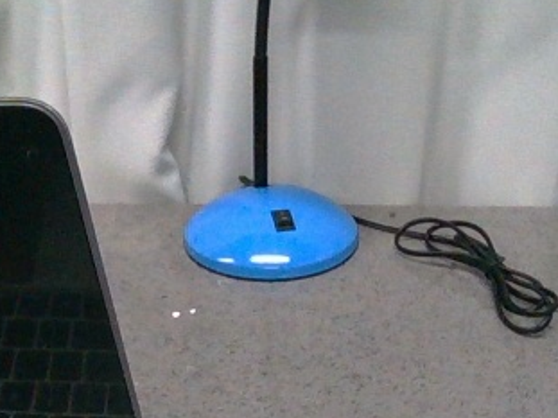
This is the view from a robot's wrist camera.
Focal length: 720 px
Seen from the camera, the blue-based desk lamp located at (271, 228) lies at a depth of 56 cm.
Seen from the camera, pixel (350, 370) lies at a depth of 44 cm.
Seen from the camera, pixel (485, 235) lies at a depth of 57 cm.
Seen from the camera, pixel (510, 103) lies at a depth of 64 cm.
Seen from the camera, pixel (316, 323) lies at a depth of 48 cm.
